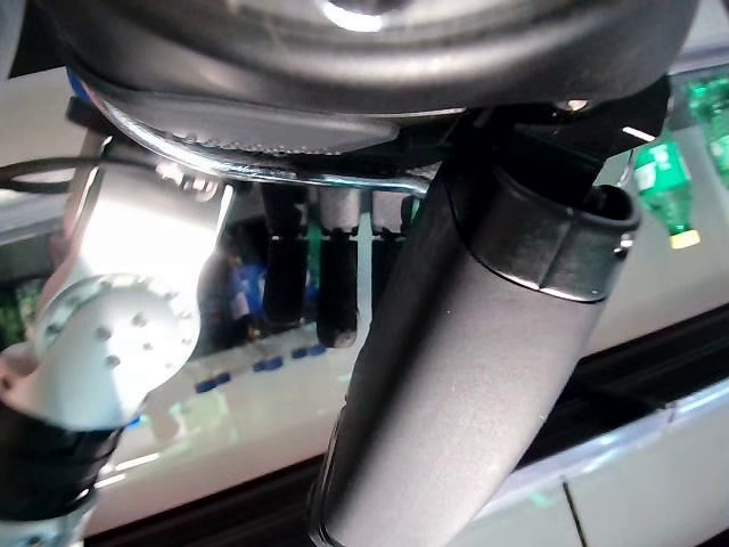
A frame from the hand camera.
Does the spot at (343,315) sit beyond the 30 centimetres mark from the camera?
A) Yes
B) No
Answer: B) No
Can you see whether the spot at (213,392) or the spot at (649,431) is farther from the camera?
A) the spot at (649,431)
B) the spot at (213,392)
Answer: B) the spot at (213,392)
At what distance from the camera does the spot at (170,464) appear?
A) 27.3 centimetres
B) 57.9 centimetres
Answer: B) 57.9 centimetres
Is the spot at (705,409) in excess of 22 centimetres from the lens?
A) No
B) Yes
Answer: B) Yes
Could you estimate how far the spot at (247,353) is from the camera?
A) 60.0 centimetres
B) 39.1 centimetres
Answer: A) 60.0 centimetres
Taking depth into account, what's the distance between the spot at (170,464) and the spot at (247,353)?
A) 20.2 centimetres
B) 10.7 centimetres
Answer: A) 20.2 centimetres
